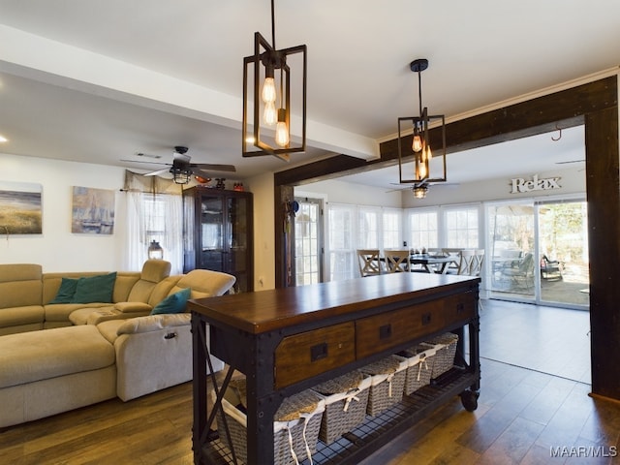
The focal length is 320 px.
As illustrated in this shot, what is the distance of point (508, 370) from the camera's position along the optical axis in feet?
9.78

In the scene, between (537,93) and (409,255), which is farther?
(409,255)

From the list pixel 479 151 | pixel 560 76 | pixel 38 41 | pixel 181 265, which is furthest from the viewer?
pixel 181 265

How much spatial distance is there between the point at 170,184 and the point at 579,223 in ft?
22.6

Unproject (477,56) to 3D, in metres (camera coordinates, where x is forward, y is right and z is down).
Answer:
(2.19, 1.13, -1.19)

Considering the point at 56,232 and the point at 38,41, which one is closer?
the point at 38,41

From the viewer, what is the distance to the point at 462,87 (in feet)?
8.59

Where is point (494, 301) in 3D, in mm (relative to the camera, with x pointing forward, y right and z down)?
(6207, 3545, 1331)

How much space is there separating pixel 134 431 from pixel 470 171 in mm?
5925

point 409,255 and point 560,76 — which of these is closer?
point 560,76

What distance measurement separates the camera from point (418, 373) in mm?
2014

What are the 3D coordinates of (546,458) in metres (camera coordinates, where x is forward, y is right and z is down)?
(1.80, 1.32, 1.26)

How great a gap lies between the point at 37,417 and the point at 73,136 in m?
2.80

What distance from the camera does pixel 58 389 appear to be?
2334 millimetres

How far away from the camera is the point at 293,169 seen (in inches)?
198

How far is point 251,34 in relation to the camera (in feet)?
6.32

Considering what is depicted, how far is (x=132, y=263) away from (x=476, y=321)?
4843 millimetres

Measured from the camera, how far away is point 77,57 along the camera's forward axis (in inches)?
79.1

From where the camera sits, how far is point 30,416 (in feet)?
7.34

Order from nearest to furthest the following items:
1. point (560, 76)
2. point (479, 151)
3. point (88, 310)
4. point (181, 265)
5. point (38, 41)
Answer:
1. point (38, 41)
2. point (560, 76)
3. point (88, 310)
4. point (479, 151)
5. point (181, 265)

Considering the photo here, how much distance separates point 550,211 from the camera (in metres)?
5.73

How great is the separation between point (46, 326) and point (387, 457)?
4.05 metres

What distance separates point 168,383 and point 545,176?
6.59 meters
